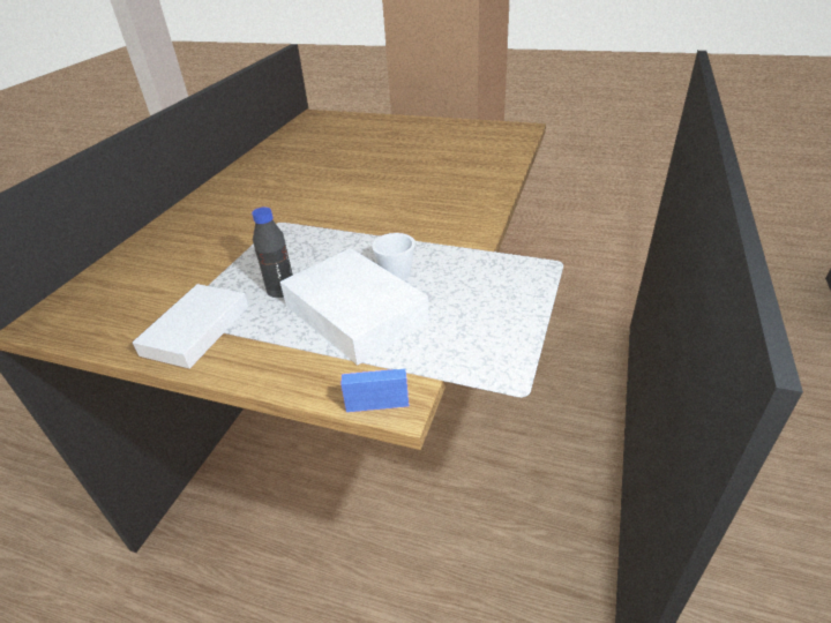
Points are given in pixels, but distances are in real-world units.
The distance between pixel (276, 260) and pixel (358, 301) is 16.6 cm.
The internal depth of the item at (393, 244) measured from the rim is 6.0 cm.
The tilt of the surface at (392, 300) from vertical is 90°.
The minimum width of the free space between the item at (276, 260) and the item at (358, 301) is 2.5 cm.
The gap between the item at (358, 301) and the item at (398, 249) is 1.4 cm.
